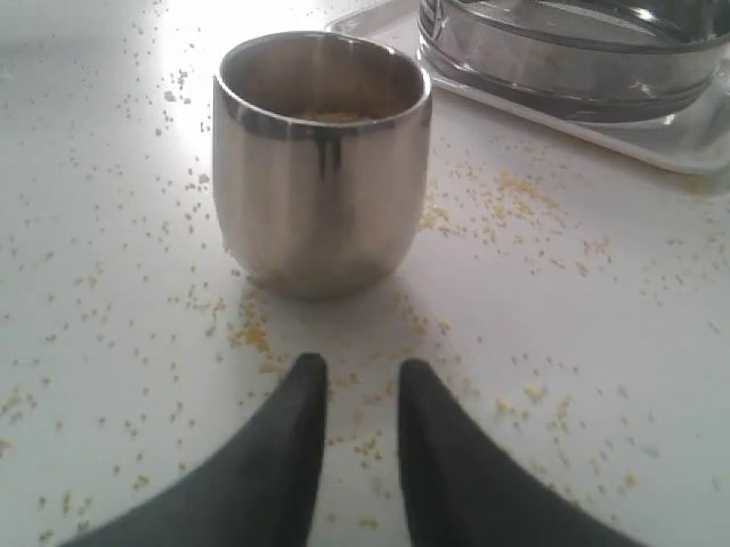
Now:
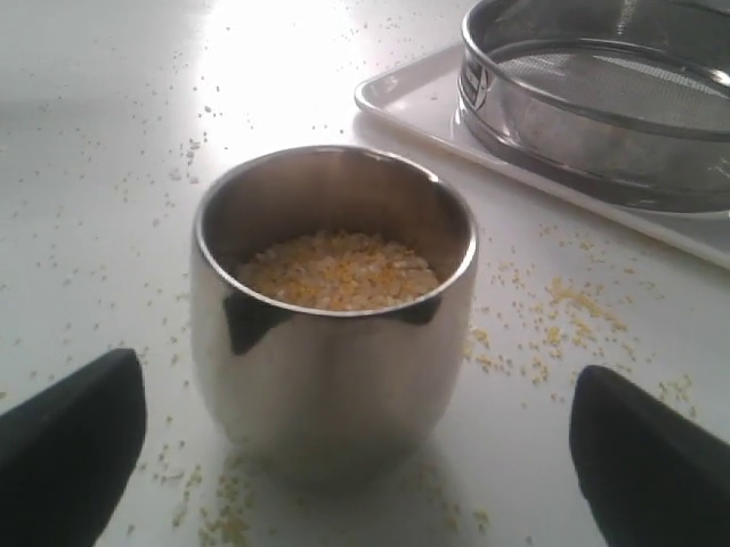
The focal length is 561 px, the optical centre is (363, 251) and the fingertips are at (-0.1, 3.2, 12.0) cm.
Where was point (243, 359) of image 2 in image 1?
[259, 173]
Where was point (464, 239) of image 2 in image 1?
[421, 90]
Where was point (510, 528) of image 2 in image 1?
[466, 331]
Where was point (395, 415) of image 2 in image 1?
[375, 227]
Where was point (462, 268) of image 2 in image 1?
[421, 101]
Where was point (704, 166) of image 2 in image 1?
[626, 80]
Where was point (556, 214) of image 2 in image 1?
[503, 127]
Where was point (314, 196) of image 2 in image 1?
[304, 75]
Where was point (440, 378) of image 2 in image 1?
[408, 201]
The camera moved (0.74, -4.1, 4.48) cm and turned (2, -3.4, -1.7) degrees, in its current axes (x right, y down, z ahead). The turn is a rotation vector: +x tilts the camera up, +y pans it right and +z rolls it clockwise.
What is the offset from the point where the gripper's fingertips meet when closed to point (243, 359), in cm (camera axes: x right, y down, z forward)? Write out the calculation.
Same point in image 1: (259, 173)
Lens distortion: small
Corrected for the turn = (259, 173) rotated by (-2, 3.4, 1.7) degrees = (295, 191)
Parallax in y = 191 − 359 = -168 px
Pixels from centre = 191 − 251 = -60 px
Depth = (focal length × move down − pixels from centre × move ahead) / parallax = (561 × (-4.1) − (-60) × 4.48) / (-168) = (-2300.1 − (-268.8)) / (-168) = -2031.3 / (-168) = 12.1 cm
Right of the camera = (x − centre x) × depth / focal length = (243 − 363) × 12.1 / 561 = -2.6 cm
Down from the camera = (y − centre y) × depth / focal length = (359 − 251) × 12.1 / 561 = 2.3 cm
Offset = (right, down, depth) − fingertips = (-2.6, 2.3, 12.1) − (-0.1, 3.2, 12.0) = (-2.5, -0.9, 0.1) cm
Would closing now pinch that exact spot? maybe
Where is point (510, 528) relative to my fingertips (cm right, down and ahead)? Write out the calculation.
Same point in image 1: (466, 331)
Lens distortion: small
Corrected for the turn = (466, 331) rotated by (-2, 3.4, 1.7) degrees = (499, 356)
Parallax in y = 356 − 528 = -172 px
Pixels from centre = 356 − 251 = 105 px
Depth = (focal length × move down − pixels from centre × move ahead) / parallax = (561 × (-4.1) − 105 × 4.48) / (-172) = (-2300.1 − 470.4) / (-172) = -2770.5 / (-172) = 16.1 cm
Right of the camera = (x − centre x) × depth / focal length = (510 − 363) × 16.1 / 561 = 4.2 cm
Down from the camera = (y − centre y) × depth / focal length = (528 − 251) × 16.1 / 561 = 7.9 cm
Offset = (right, down, depth) − fingertips = (4.2, 7.9, 16.1) − (-0.1, 3.2, 12.0) = (4.3, 4.7, 4.1) cm
Would closing now pinch that exact spot? no
